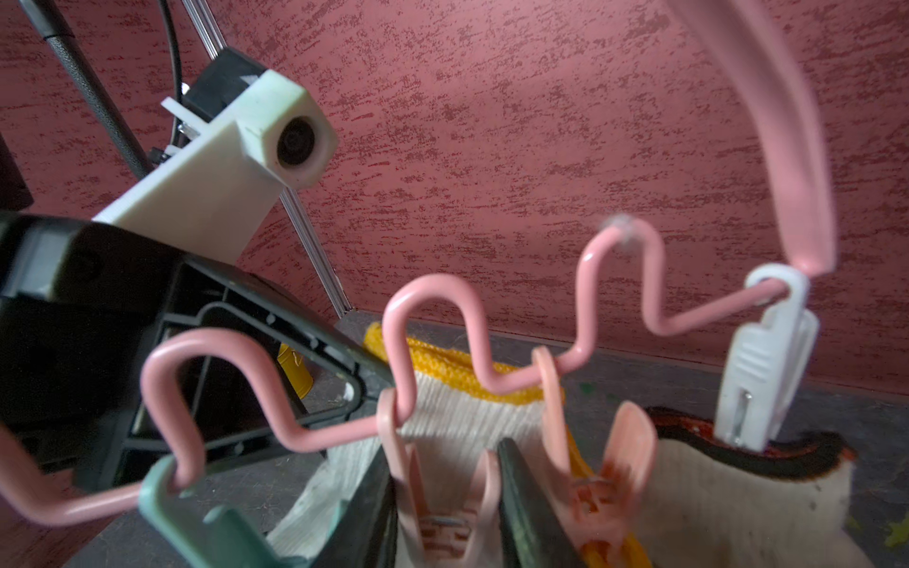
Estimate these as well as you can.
<question>Work out how far the gripper fingertips are from the pink clothespin near (446, 539). In cm, please. Number only.</question>
<answer>1.8</answer>
